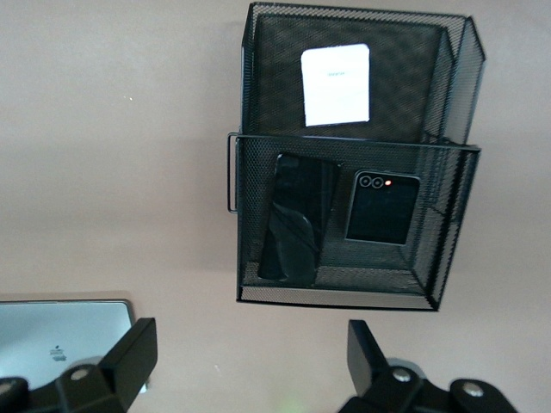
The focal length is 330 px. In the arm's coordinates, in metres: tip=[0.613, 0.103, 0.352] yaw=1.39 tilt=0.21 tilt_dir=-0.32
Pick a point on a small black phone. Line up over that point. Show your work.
Small black phone: pixel (383, 200)
Spot straight below the gripper: (271, 199)
Offset right in the image ~ 0.123 m
Offset up in the image ~ 0.000 m
Image right, in the arm's axes = (cos(yaw), sin(yaw)) = (cos(1.39), sin(1.39)) = (0.180, 0.984)
Image up, in the arm's axes = (-sin(yaw), cos(yaw)) = (-0.984, 0.180)
Move = offset right * image right + offset up * image up = 0.123 * (0.180, 0.984) + 0.000 * (-0.984, 0.180) = (0.022, 0.121) m
Goal = tip + move = (0.613, 0.103) + (0.022, 0.121) = (0.635, 0.224) m
Length of the move = sqrt(0.022**2 + 0.121**2) = 0.123 m
Lined up before moving (within 0.02 m)? 0.123 >= 0.02, so no
